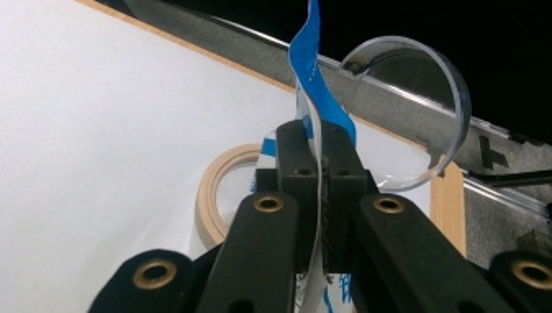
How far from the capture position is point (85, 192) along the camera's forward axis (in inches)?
10.71

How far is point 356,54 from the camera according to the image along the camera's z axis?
0.191 m

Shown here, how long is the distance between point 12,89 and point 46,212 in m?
0.128

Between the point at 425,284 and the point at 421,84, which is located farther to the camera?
the point at 421,84

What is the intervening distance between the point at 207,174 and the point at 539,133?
62.21 inches

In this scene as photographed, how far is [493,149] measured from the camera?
59.27 inches

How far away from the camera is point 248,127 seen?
354 mm

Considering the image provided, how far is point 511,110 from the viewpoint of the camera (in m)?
1.318

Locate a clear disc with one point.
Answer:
[415,110]

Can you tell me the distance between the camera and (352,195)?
3.38 inches

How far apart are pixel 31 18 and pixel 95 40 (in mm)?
65

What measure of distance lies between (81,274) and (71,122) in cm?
13.5

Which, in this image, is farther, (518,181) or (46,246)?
(518,181)

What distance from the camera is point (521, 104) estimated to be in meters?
1.280

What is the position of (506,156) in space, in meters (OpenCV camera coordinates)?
(0.998, 0.000, 1.502)

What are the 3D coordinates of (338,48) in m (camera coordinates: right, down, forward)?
(0.231, -0.400, 1.311)

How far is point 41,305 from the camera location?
22.1 centimetres
